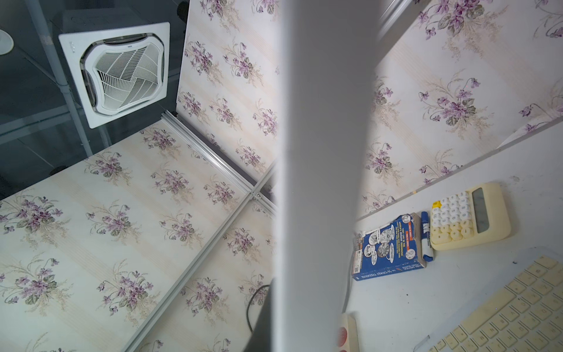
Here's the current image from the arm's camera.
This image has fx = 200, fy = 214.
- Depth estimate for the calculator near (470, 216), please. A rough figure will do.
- 385 mm
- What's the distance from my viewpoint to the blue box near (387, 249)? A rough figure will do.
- 505 mm
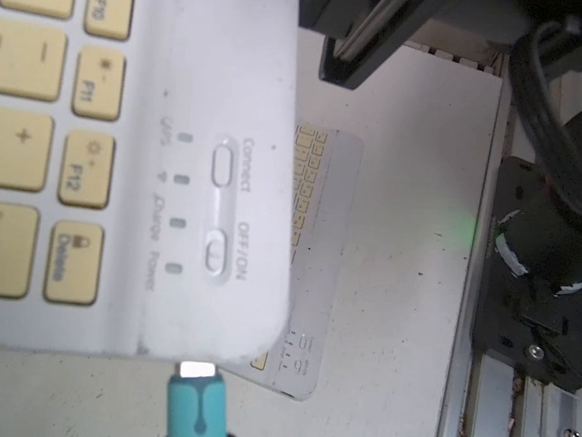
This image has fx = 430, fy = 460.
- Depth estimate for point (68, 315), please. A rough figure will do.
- 70 mm
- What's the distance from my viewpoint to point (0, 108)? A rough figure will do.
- 73 mm
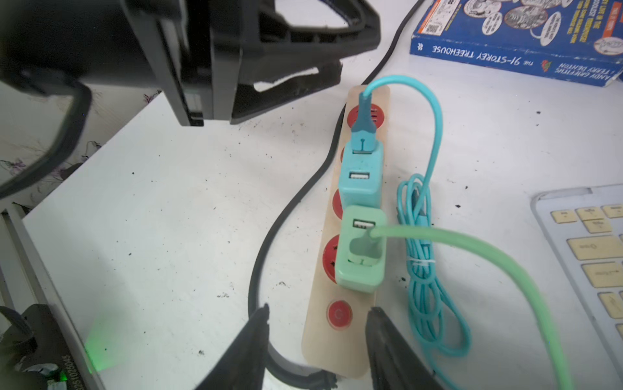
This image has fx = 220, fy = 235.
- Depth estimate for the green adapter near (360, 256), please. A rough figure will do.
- 112 mm
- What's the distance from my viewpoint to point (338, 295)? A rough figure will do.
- 153 mm
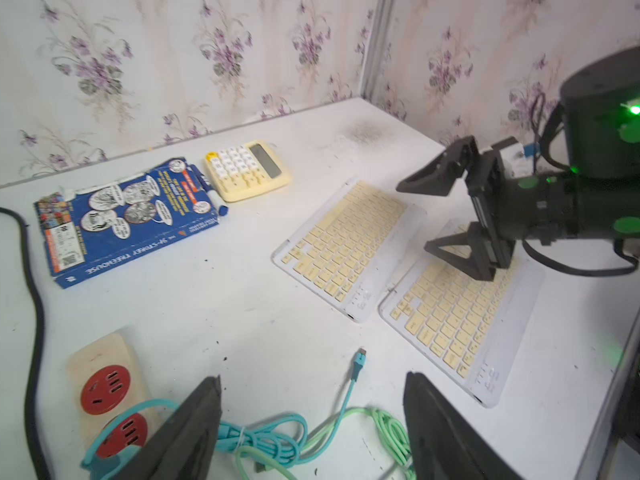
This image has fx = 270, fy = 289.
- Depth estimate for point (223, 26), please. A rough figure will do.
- 522 mm
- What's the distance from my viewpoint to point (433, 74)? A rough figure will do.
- 681 mm
